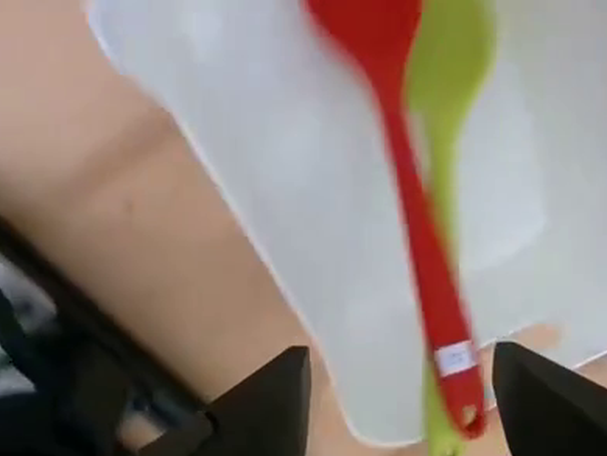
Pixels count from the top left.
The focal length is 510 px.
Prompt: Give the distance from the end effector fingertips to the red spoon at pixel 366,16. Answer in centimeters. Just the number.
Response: 13.3

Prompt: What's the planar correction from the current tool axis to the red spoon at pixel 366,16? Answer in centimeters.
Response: left by 0.5 and up by 8.1

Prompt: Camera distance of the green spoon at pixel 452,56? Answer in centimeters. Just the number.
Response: 19.5

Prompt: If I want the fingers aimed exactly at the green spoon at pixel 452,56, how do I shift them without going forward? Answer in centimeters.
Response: right by 2.9 and up by 6.8

